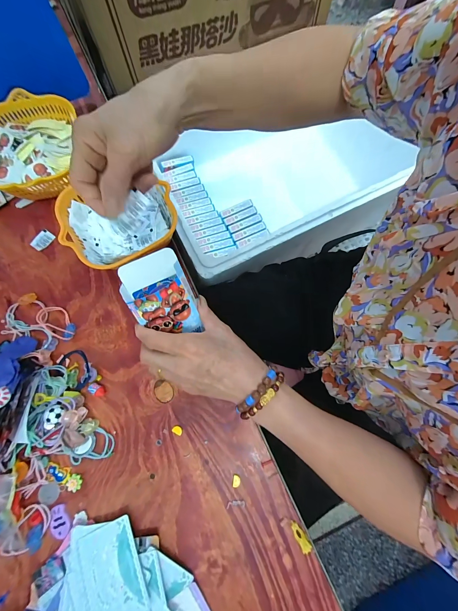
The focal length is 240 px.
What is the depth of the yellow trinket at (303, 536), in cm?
28.4
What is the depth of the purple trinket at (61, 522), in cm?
28.6
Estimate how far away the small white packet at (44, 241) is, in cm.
37.0
